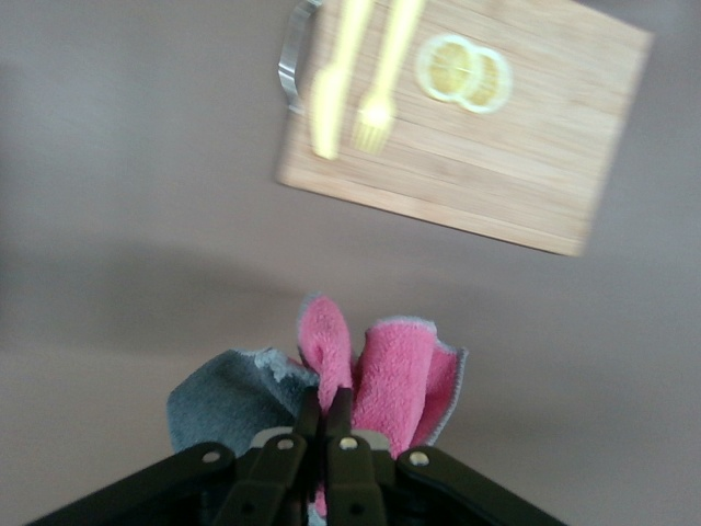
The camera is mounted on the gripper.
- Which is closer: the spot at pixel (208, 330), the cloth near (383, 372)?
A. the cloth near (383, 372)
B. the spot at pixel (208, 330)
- A
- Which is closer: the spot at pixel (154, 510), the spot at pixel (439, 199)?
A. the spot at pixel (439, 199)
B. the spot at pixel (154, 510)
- B
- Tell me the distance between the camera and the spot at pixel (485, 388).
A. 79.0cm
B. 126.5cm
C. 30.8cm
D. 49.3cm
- D
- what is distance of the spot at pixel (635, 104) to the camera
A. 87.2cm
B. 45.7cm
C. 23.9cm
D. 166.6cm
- B
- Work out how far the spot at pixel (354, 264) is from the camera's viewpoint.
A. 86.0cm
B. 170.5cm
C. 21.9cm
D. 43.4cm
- D
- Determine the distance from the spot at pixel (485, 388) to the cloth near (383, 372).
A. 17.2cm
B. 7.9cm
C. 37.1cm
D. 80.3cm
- C
